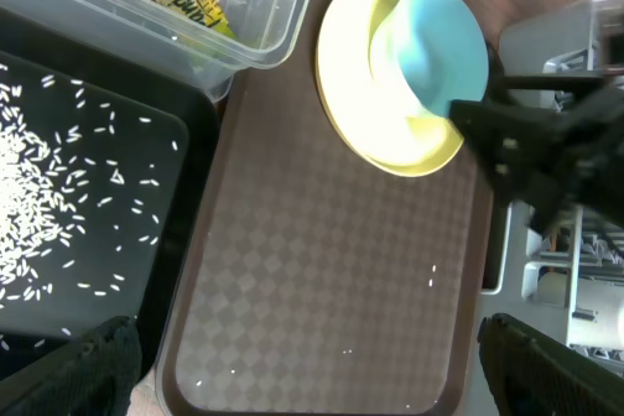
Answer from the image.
1. How much left-right adjustment before the fingers are lined up with the yellow plate at <407, 145> (mm)?
right by 94mm
2. Work out how far left or right the brown tray at <320, 327> is from the claw. Measure in mm.
right by 10mm
3. In the approach direction, what's the distance between the fingertips and the yellow plate at <407, 145> (mm)?
294mm
4. How far past the fingertips, in the pointing direction, is the brown tray at <320, 327> (mm)?
179mm
